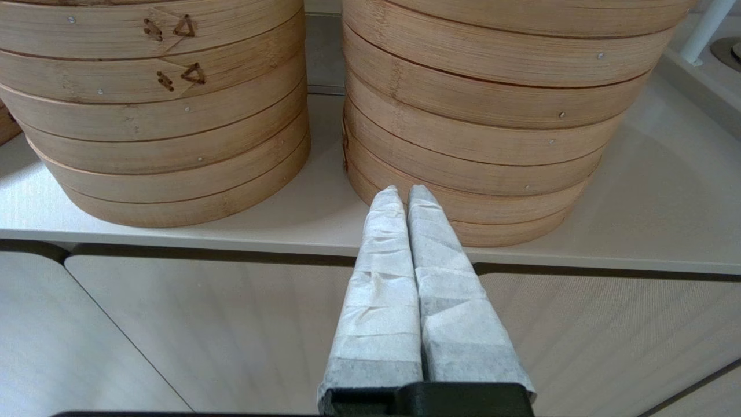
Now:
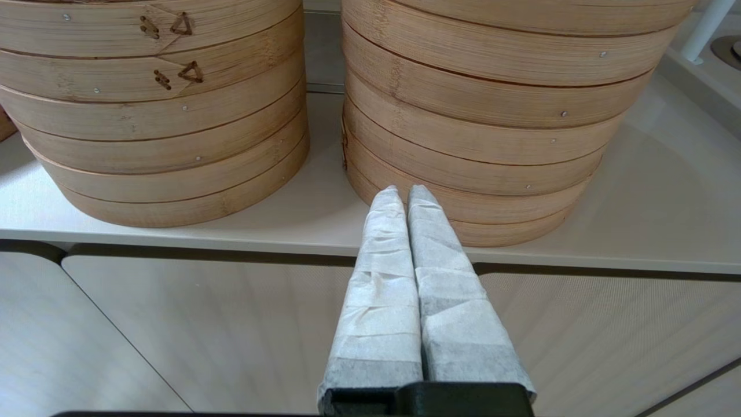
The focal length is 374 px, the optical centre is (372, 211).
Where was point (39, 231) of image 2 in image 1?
[43, 231]
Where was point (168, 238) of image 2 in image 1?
[170, 238]
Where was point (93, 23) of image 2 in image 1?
[97, 25]
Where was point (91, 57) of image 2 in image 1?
[95, 59]
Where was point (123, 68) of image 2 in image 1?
[126, 69]
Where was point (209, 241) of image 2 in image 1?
[210, 241]
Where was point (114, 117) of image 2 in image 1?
[117, 118]
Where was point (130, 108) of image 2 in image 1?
[133, 109]
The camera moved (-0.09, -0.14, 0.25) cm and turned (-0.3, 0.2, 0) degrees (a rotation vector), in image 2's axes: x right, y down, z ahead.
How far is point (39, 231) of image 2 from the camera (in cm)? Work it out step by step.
Match in image 1: (43, 231)
Lens distortion: small
Without the rotation = (43, 231) rotated by (0.3, -0.2, 0) degrees = (41, 229)
Parallax in x = 41 - 39 = 2 px, too small to triangulate
Depth ≈ 34.4 cm
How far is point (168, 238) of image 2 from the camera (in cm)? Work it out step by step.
Match in image 1: (170, 238)
Lens distortion: small
Without the rotation = (170, 238) rotated by (0.3, -0.2, 0) degrees = (168, 236)
Parallax in y = 236 - 238 = -2 px, too small to triangulate
Depth ≈ 34.8 cm
